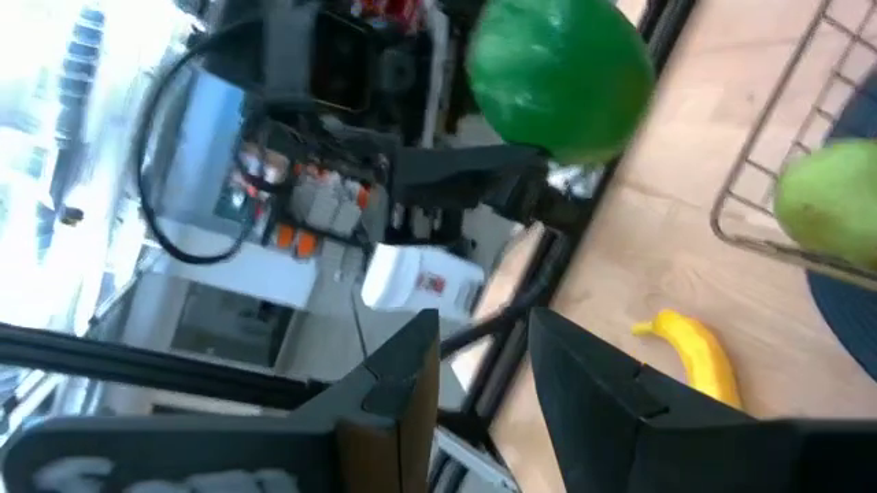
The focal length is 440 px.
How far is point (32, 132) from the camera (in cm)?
305.3
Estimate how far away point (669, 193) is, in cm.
51.8
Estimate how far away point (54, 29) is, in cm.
289.1
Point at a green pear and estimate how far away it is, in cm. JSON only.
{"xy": [826, 185], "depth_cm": 27.4}
